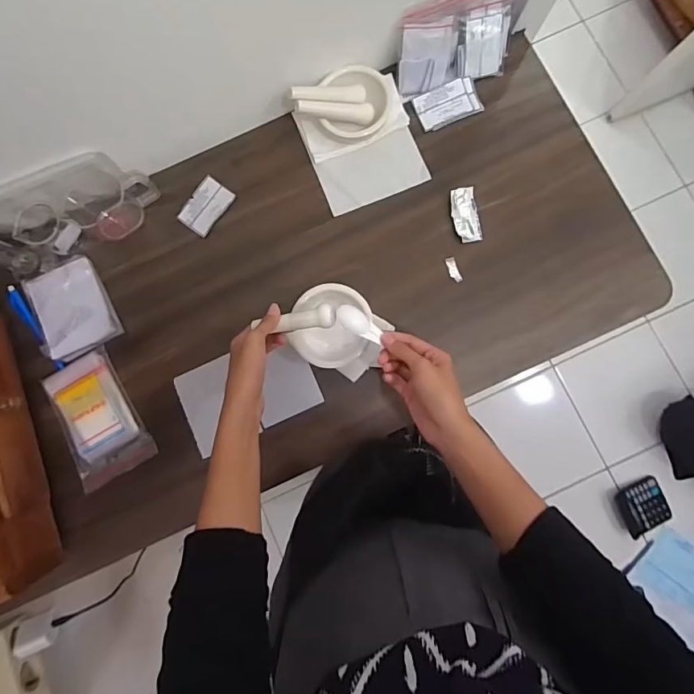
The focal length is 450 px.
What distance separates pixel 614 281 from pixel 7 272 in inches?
31.96

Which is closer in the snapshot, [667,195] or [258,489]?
[258,489]

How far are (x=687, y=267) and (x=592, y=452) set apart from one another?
0.659 metres

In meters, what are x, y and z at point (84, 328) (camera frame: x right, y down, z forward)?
(-0.325, -0.026, 0.541)

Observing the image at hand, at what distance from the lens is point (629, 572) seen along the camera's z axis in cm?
136.2

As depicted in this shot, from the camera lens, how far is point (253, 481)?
0.429 meters

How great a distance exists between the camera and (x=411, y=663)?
32.3 cm

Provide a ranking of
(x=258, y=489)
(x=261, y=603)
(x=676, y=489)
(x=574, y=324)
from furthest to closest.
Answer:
(x=676, y=489) → (x=574, y=324) → (x=258, y=489) → (x=261, y=603)

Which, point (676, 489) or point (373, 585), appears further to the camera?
point (676, 489)

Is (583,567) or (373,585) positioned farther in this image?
(373,585)

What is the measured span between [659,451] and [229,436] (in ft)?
4.495

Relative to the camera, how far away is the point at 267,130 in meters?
0.599

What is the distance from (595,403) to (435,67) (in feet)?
3.687

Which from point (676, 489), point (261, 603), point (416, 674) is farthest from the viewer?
point (676, 489)

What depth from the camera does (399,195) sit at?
1.946ft

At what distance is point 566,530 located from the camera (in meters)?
0.407

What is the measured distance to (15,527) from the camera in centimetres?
49.7

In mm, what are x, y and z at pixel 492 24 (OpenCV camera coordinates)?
(185, -414, 539)

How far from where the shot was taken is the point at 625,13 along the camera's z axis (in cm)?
136.5

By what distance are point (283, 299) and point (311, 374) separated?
0.105 meters

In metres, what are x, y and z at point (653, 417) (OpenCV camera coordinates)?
(0.851, 0.184, 1.327)

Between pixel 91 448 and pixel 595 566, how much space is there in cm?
55.6

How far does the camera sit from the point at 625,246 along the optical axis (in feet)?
1.928
